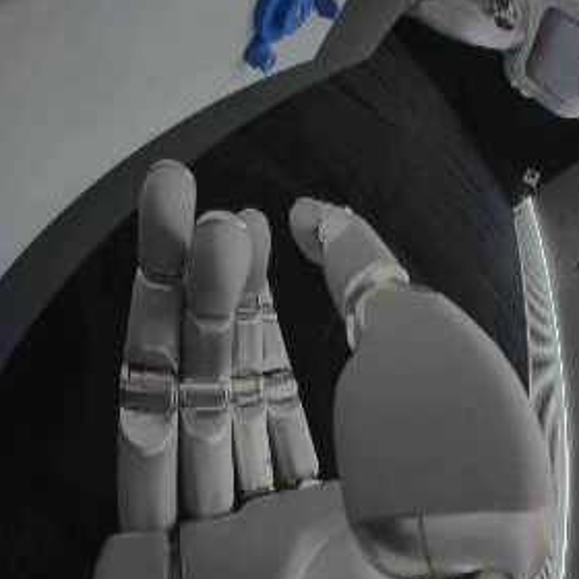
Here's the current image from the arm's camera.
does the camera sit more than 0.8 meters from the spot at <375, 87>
Yep.
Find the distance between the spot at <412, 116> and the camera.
About 1.54 meters.
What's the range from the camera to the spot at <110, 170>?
About 0.17 meters.
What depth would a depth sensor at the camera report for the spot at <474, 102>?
About 2.03 meters.
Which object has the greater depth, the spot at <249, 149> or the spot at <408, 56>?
The spot at <408, 56>.
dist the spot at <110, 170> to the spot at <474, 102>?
About 2.94 meters.
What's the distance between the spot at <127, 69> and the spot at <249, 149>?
About 0.78 meters.
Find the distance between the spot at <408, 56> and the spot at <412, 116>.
About 0.93 meters.
